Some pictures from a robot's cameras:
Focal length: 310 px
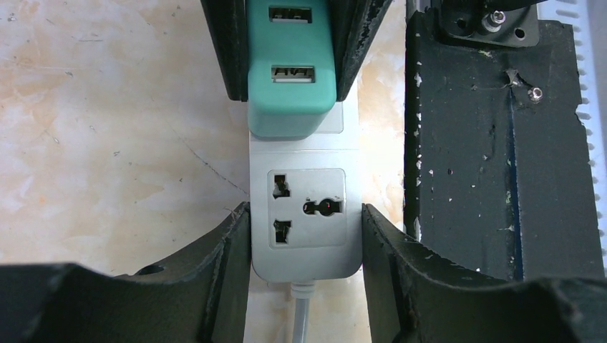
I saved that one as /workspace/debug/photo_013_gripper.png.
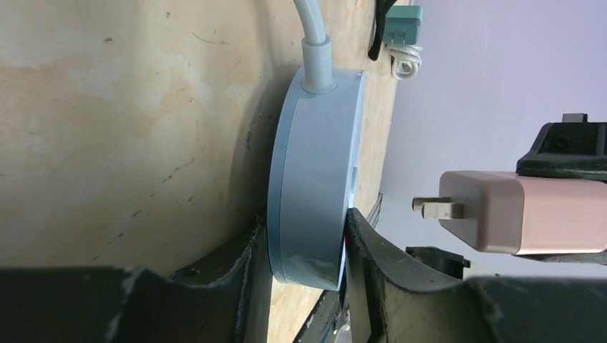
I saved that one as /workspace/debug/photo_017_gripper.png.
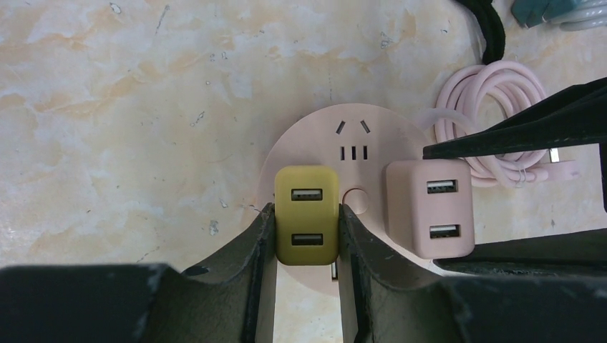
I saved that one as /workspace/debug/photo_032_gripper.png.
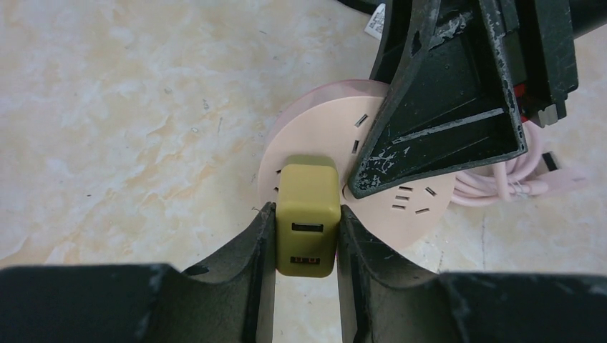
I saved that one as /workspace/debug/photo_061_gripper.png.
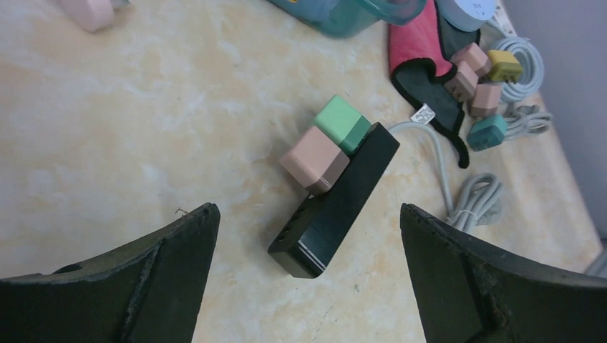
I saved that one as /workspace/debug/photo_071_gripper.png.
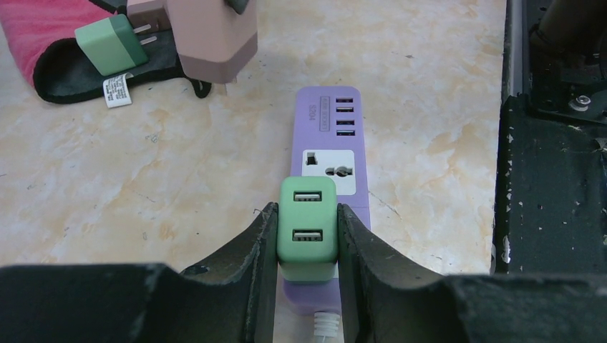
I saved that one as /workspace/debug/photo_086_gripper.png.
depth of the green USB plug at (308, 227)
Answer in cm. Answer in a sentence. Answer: In camera coordinates, the green USB plug at (308, 227) has a depth of 13 cm.
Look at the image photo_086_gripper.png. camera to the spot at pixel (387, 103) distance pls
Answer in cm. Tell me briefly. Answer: The spot at pixel (387, 103) sits 27 cm from the camera.
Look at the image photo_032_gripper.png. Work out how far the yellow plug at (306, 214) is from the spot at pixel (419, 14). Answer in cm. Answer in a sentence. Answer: The 3D distance between the yellow plug at (306, 214) and the spot at pixel (419, 14) comes to 19 cm.
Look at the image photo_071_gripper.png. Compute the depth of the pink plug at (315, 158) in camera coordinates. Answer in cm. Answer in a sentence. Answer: The range from the camera to the pink plug at (315, 158) is 25 cm.
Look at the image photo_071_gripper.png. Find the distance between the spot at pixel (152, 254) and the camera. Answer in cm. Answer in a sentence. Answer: From where the picture was taken, the spot at pixel (152, 254) is about 9 cm away.
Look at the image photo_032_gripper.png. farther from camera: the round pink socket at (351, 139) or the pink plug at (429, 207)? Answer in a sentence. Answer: From the camera's viewpoint, the farther of the round pink socket at (351, 139) and the pink plug at (429, 207) is the round pink socket.
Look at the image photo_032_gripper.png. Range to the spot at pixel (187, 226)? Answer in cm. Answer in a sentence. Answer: From where the picture was taken, the spot at pixel (187, 226) is about 18 cm away.
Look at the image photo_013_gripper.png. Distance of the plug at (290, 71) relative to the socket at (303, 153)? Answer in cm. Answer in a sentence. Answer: The real-world distance between the socket at (303, 153) and the plug at (290, 71) is approximately 5 cm.
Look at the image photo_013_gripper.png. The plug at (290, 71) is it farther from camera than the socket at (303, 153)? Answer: no
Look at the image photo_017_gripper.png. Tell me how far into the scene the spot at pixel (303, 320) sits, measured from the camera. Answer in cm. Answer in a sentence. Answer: In camera coordinates, the spot at pixel (303, 320) has a depth of 26 cm.
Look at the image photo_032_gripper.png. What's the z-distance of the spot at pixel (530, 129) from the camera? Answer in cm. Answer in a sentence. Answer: From the lens, the spot at pixel (530, 129) is about 11 cm away.
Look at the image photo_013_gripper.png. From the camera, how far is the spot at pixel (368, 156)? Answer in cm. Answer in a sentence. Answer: Along the camera's viewing axis, the spot at pixel (368, 156) is 18 cm out.
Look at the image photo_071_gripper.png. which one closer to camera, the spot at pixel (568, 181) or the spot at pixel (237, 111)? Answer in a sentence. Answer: Of the spot at pixel (568, 181) and the spot at pixel (237, 111), the shallower in depth is the spot at pixel (237, 111).
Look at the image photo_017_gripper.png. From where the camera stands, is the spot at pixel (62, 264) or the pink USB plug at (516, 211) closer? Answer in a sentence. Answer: In the depth comparison of the spot at pixel (62, 264) and the pink USB plug at (516, 211), the closer one is the spot at pixel (62, 264).
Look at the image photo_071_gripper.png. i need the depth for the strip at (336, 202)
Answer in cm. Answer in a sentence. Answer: In camera coordinates, the strip at (336, 202) has a depth of 24 cm.
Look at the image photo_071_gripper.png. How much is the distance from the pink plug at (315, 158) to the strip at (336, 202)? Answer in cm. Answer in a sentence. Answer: The 3D distance between the pink plug at (315, 158) and the strip at (336, 202) comes to 4 cm.
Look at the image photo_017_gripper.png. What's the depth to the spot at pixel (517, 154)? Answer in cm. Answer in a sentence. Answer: The distance from the camera to the spot at pixel (517, 154) is 67 cm.
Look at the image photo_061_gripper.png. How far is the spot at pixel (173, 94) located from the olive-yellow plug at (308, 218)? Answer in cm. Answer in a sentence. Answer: The direct distance between the spot at pixel (173, 94) and the olive-yellow plug at (308, 218) works out to 22 cm.
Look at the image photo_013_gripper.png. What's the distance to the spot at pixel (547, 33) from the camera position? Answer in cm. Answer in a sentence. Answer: Relative to the camera, the spot at pixel (547, 33) sits at a depth of 21 cm.
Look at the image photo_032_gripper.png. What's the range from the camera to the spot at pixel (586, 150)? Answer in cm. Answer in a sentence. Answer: The camera depth at the spot at pixel (586, 150) is 31 cm.
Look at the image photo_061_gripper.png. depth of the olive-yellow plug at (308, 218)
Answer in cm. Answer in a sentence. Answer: The olive-yellow plug at (308, 218) is at a depth of 12 cm.
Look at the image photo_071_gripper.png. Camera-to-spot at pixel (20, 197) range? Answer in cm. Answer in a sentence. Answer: The camera depth at the spot at pixel (20, 197) is 19 cm.
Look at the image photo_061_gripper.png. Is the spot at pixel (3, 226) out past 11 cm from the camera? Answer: yes
